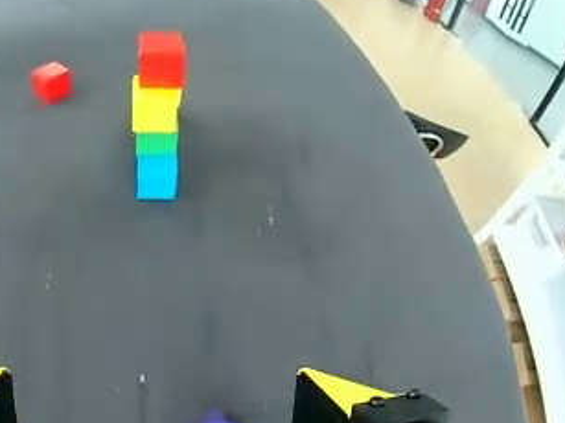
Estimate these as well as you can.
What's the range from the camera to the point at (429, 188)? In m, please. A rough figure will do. About 0.40 m.
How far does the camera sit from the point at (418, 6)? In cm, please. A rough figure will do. Looks like 393 cm.
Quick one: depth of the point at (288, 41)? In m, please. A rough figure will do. Roughly 0.54 m.
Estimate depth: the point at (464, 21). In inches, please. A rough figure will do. Approximately 144 in.
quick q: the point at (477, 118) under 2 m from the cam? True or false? false
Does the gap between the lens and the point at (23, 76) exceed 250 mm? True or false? true
